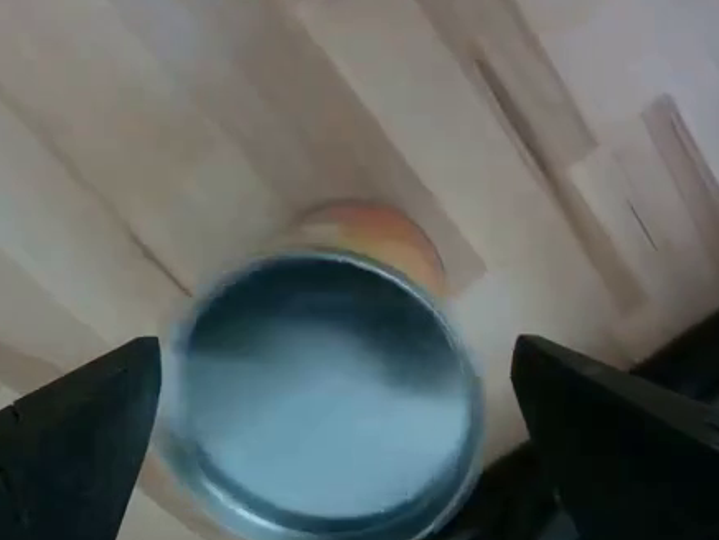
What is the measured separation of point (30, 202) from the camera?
0.622 feet

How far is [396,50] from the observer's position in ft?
0.608

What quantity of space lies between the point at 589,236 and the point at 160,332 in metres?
0.174

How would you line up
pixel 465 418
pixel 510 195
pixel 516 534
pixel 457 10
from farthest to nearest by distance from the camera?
pixel 516 534 → pixel 510 195 → pixel 457 10 → pixel 465 418

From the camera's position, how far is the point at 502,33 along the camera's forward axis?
187 mm

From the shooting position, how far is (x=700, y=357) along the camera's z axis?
232mm

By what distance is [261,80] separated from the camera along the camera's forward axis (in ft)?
0.603

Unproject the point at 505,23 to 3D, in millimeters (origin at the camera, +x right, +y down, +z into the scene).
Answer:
(48, -82, 186)

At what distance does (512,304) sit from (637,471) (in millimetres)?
150

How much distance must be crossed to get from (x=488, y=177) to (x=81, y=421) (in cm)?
16.9

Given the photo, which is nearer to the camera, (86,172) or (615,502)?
(615,502)

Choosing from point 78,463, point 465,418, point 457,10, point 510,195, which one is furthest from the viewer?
point 510,195

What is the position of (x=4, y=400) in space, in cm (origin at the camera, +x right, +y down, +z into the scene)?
(-15.6, 5.7, 21.9)

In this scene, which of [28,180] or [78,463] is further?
[28,180]

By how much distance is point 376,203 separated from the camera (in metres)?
0.204

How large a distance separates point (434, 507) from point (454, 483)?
0.011m

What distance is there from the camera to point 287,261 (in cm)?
10.1

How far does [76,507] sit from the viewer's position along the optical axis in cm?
7.0

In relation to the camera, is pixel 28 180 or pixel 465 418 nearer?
pixel 465 418

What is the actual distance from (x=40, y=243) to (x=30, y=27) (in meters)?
0.077

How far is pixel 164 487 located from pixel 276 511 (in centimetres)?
15.2

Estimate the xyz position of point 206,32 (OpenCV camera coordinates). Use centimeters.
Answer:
(-5.1, -8.0, 17.6)

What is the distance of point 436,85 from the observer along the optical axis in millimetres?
191
